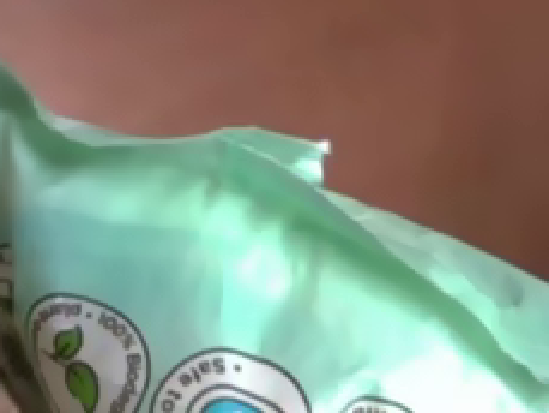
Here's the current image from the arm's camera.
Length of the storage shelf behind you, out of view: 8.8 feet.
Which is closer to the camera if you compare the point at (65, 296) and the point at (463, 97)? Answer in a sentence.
The point at (65, 296) sits closer.
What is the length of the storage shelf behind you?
8.8 feet
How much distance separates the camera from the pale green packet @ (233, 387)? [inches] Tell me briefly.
Looks like 2.9 in.
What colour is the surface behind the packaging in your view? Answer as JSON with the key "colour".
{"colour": "brown"}
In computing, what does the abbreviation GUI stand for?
Graphical user interface
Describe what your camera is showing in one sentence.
A close-up of a crinkled, shiny packet with round printed badges along its lower part, seen against a plain background.
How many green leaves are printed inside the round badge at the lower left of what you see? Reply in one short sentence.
There are two green leaves in the badge.
